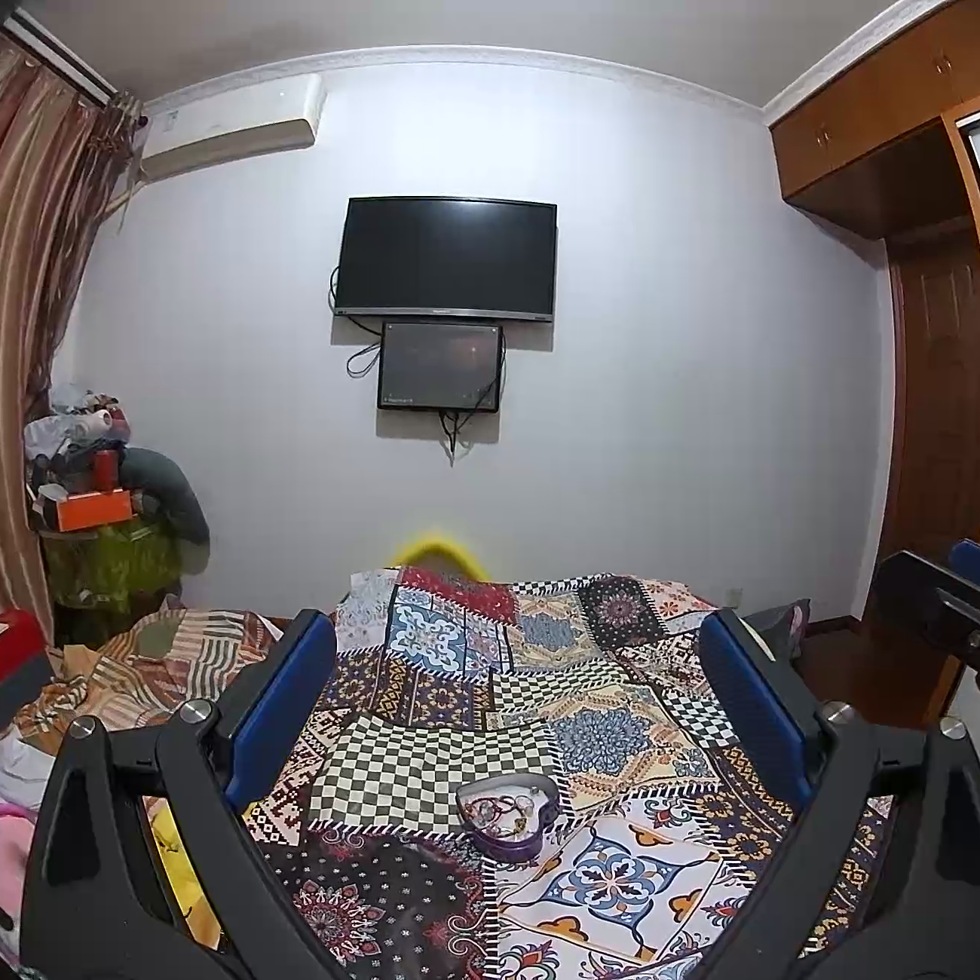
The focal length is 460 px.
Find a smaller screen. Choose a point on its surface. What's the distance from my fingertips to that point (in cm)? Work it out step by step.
Where the fingertips would meet: pixel (516, 606), depth ~ 13.1 cm
Smaller screen: pixel (439, 366), depth ~ 143.1 cm
Forward = object depth - fingertip depth = 143.1 - 13.1 = 130.0 cm
Right of the fingertips ~ -24.7 cm
Down from the fingertips ~ -41.4 cm
Straight-line distance = sqrt(forward**2 + right**2 + down**2) = sqrt(130.0**2 + (-24.7)**2 + (-41.4)**2) = 138.7 cm
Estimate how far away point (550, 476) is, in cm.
159.8
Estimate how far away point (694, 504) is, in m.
1.68
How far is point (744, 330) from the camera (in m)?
1.60
